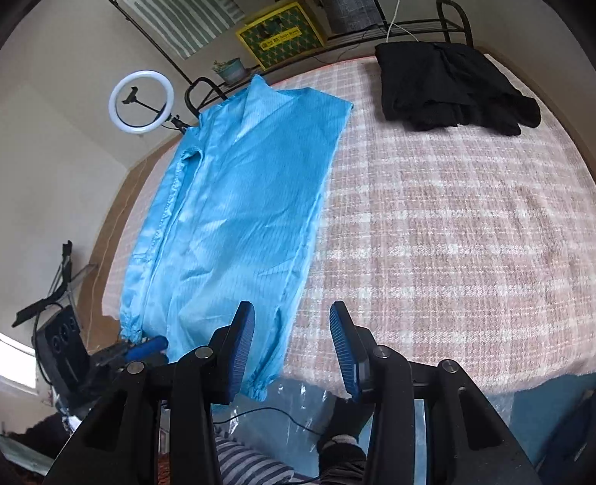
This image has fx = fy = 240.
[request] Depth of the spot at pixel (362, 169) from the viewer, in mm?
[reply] Approximately 254 millimeters.
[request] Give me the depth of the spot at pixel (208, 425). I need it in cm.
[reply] Approximately 5 centimeters.
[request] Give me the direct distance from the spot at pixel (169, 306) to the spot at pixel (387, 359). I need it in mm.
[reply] Approximately 315 millimeters.
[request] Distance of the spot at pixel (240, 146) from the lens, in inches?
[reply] Approximately 16 inches.
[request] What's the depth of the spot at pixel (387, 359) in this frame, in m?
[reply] Approximately 0.07 meters.
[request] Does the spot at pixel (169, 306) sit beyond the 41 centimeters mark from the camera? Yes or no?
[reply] No.
